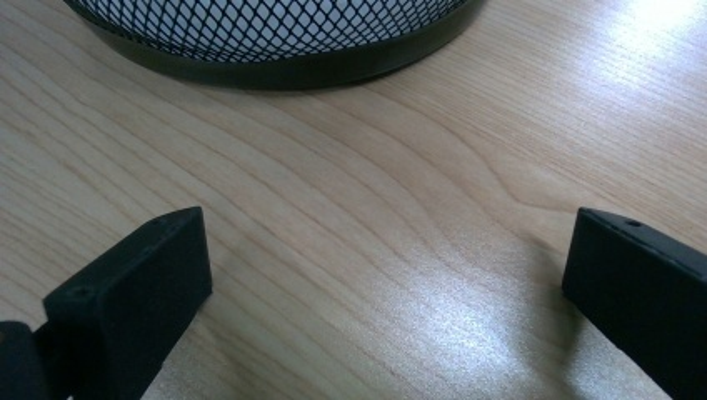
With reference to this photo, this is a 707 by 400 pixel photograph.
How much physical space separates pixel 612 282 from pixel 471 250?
35mm

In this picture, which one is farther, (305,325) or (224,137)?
(224,137)

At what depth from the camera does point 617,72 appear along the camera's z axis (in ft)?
0.42

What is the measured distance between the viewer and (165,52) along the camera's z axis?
113 millimetres

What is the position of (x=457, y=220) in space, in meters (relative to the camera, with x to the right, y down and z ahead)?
(0.030, 0.006, 0.104)

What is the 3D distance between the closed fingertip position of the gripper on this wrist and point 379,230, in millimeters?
10

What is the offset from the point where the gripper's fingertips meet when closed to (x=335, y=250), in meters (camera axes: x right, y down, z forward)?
(-0.013, 0.008, -0.012)

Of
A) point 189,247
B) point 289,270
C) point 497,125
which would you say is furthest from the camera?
point 497,125

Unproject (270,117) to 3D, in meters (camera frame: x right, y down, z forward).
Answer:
(-0.027, -0.027, 0.121)

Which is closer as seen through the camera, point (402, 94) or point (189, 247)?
point (189, 247)

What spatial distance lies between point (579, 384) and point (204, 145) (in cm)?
12.3

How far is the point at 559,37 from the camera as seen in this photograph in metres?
0.14

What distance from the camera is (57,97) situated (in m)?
0.13

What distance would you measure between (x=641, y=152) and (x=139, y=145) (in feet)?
0.53

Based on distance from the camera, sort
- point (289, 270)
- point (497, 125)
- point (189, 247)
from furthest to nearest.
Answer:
point (497, 125) > point (289, 270) > point (189, 247)

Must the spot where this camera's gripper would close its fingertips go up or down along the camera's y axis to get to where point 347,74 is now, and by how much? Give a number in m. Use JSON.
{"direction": "up", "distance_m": 0.048}

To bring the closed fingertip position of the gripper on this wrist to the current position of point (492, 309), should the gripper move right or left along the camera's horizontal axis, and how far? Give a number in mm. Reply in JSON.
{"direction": "right", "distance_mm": 27}

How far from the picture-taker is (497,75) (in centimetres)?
12.8

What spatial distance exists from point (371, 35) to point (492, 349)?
0.304 ft

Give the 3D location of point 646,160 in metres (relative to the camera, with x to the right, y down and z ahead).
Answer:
(0.091, -0.012, 0.112)

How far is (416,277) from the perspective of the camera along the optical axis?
0.10 m

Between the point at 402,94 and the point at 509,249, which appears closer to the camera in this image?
the point at 509,249

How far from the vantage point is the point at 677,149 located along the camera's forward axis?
11.4 centimetres

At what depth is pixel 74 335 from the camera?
0.05 metres

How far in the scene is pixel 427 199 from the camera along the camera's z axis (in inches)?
4.22

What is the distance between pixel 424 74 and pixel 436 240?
62 millimetres

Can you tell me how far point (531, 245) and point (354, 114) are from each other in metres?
0.07
